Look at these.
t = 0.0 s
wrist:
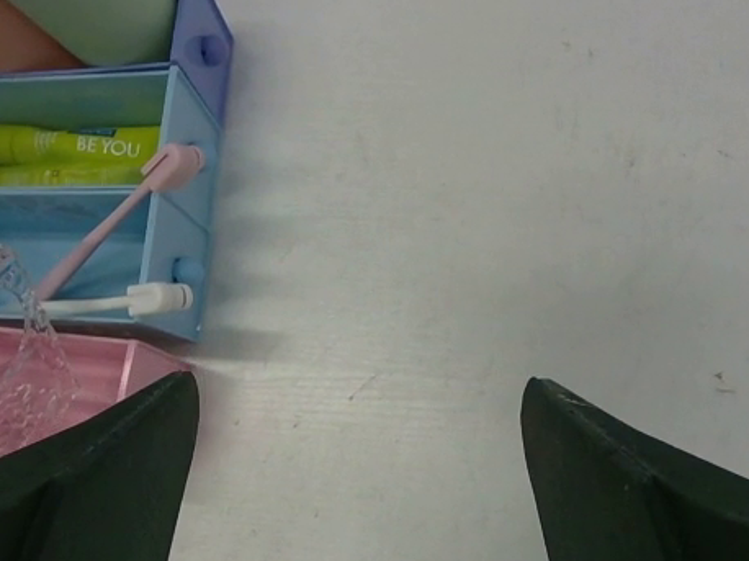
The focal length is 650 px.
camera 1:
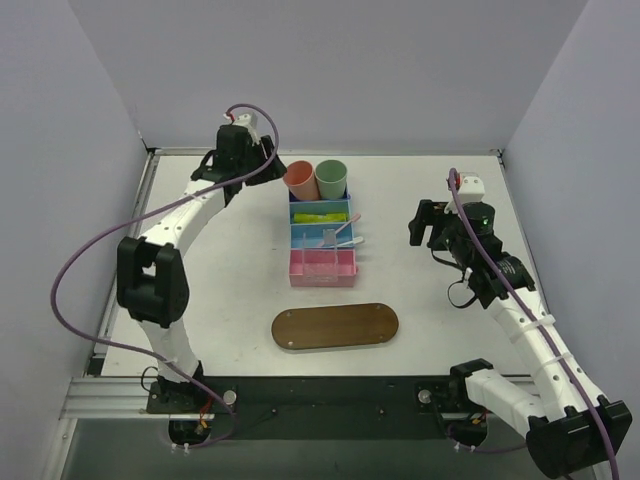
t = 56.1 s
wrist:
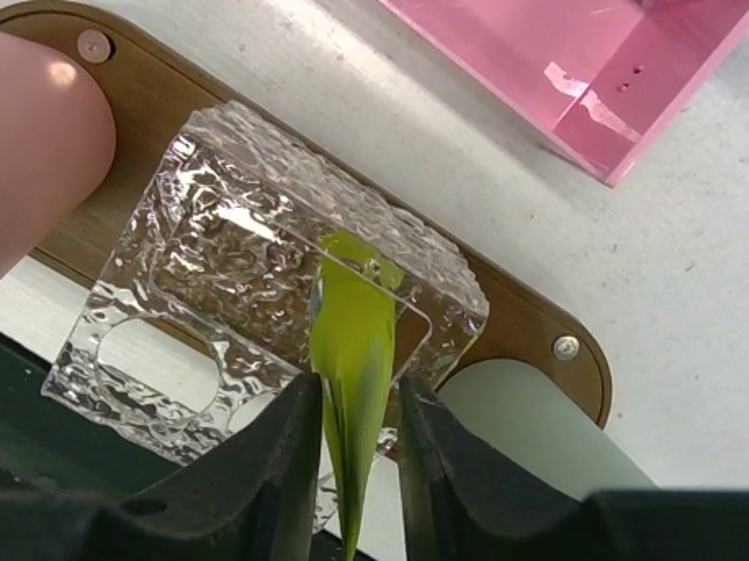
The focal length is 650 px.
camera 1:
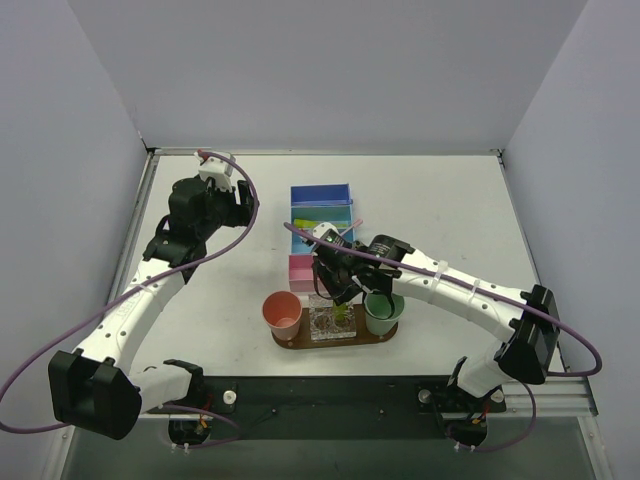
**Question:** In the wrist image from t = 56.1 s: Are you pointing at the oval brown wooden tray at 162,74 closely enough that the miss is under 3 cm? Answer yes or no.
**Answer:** no

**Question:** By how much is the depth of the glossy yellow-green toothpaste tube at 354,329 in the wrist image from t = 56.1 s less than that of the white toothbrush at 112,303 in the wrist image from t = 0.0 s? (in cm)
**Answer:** 18 cm

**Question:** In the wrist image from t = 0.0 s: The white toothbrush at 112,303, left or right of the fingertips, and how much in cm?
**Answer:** left: 13 cm

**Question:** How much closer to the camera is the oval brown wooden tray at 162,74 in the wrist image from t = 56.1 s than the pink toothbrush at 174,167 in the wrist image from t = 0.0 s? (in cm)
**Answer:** 9 cm

